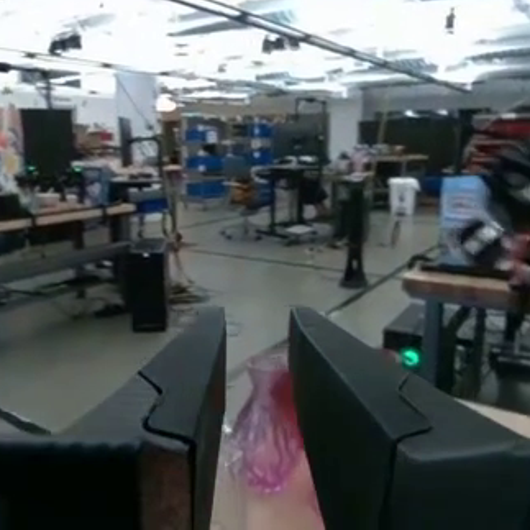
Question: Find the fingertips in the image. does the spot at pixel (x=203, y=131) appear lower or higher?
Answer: higher

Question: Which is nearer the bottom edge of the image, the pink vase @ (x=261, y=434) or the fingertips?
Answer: the pink vase @ (x=261, y=434)

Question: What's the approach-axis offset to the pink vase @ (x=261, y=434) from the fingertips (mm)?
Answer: 259

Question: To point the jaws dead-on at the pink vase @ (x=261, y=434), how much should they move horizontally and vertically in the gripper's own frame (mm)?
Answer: right 27, down 244

